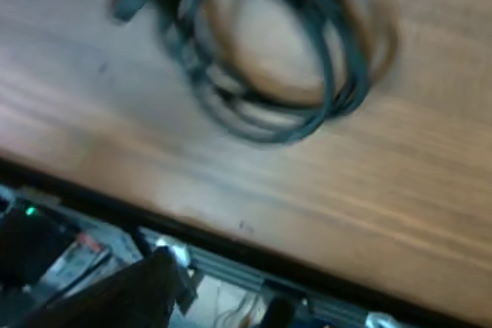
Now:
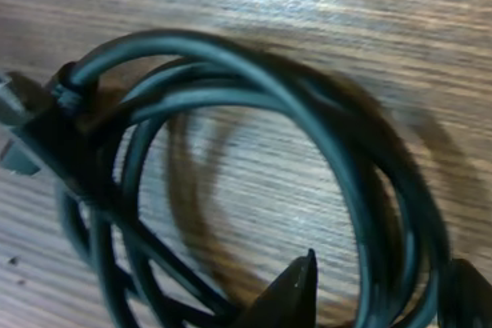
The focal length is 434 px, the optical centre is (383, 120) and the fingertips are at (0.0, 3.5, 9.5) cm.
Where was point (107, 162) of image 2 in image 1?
[180, 12]
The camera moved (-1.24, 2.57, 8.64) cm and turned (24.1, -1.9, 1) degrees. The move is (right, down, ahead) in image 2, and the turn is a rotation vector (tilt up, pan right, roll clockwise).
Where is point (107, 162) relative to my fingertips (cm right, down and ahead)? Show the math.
In image 1: (180, 12)
Lens distortion: small
Corrected for the turn = (180, 12) rotated by (-24.1, 1.9, -1) degrees = (200, 201)
Shift in x = 200 − 107 = 93 px
Pixels from centre = 200 − 383 = -183 px
Depth = (focal length × move right − pixels from centre × move ahead) ÷ shift = (434 × (-1.24) − (-183) × 8.64) ÷ 93 = (-538.16 − (-1581.12)) ÷ 93 = 1042.96 ÷ 93 = 11.2 cm
Right of the camera = (x − centre x) × depth ÷ focal length = (107 − 383) × 11.2 ÷ 434 = -7.1 cm
Down from the camera = (y − centre y) × depth ÷ focal length = (162 − 120) × 11.2 ÷ 434 = 1.1 cm
Offset = (right, down, depth) − fingertips = (-7.1, 1.1, 11.2) − (0.0, 3.5, 9.5) = (-7.1, -2.4, 1.7) cm
Is that point where the fingertips would close? no
